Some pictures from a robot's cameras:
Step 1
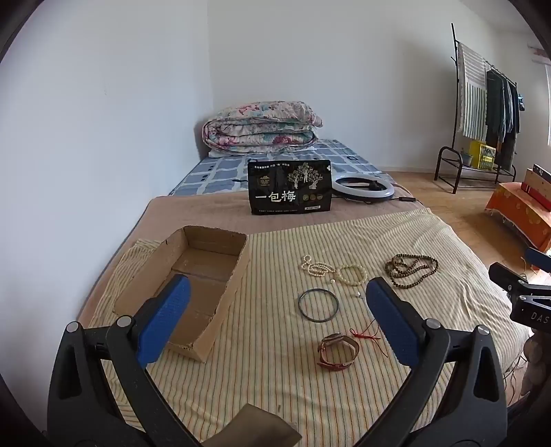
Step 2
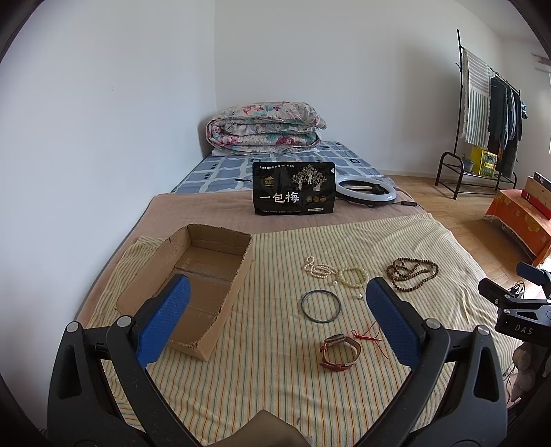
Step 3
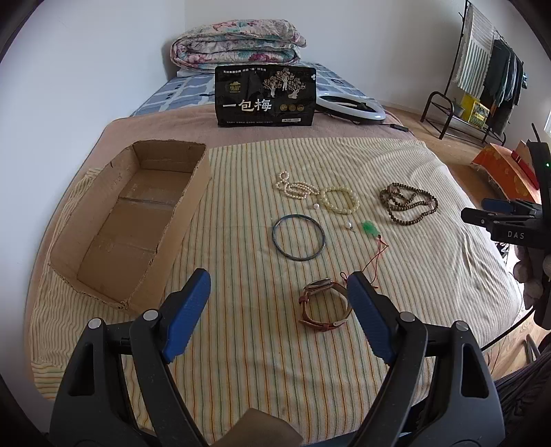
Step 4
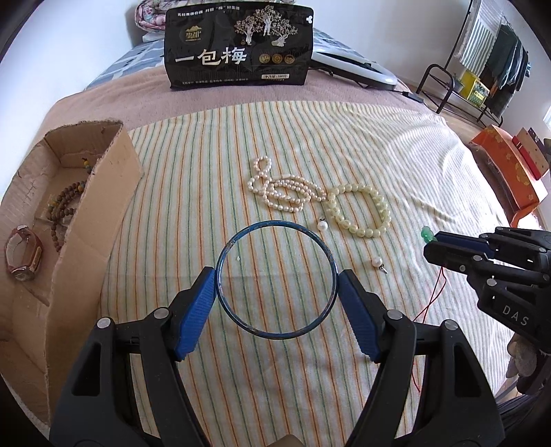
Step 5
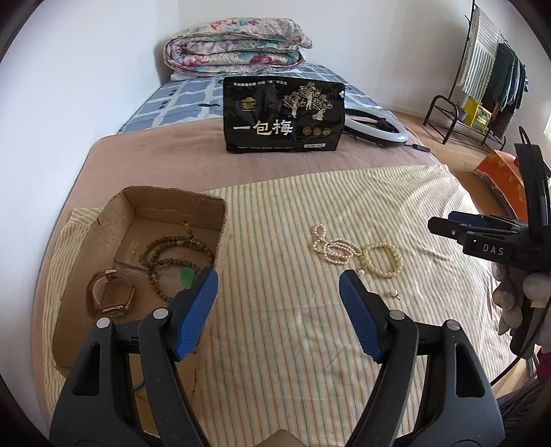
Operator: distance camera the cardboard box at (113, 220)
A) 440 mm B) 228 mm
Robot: B
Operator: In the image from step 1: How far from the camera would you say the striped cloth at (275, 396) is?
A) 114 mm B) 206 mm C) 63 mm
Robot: B
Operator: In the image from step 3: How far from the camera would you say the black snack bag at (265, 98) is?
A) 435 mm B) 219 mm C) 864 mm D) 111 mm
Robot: A
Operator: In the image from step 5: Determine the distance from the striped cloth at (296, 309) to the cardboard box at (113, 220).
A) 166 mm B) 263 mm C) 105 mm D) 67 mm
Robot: B
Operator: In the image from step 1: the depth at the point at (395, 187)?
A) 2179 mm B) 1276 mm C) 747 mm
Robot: C
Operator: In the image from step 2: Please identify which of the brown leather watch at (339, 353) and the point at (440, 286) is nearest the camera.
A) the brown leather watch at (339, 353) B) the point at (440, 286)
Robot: A
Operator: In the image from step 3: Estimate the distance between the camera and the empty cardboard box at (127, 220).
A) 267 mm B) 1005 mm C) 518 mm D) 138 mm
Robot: A
